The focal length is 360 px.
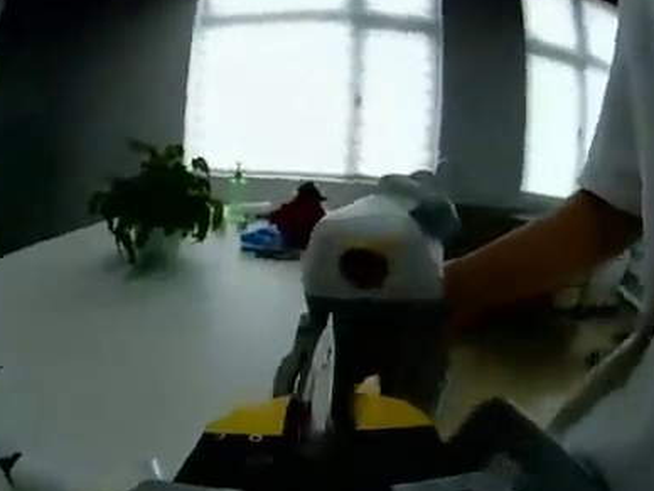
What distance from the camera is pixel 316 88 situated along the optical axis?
2.25 meters

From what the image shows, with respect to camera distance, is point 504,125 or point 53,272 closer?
point 53,272

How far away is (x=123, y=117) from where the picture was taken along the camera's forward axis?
2.25 m

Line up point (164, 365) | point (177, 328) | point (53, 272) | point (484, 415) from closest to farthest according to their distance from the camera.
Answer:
point (484, 415) < point (164, 365) < point (177, 328) < point (53, 272)

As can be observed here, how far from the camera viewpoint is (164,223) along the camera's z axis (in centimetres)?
87.9

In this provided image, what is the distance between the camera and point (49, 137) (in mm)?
2262

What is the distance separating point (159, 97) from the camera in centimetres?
223.0

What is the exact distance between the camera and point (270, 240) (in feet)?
3.70

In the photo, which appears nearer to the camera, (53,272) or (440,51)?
(53,272)

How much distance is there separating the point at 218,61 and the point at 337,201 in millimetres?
1330

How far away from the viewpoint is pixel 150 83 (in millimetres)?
2203

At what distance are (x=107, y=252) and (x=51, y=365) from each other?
671 millimetres

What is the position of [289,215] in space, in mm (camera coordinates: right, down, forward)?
(-128, -102, 1197)

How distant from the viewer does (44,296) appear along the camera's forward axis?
649mm

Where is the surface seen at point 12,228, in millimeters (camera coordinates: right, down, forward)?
(-2990, -122, 2419)

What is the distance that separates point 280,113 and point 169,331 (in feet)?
6.57

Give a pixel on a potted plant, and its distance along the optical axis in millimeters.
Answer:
(157,203), 870 millimeters

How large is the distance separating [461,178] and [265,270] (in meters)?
1.77
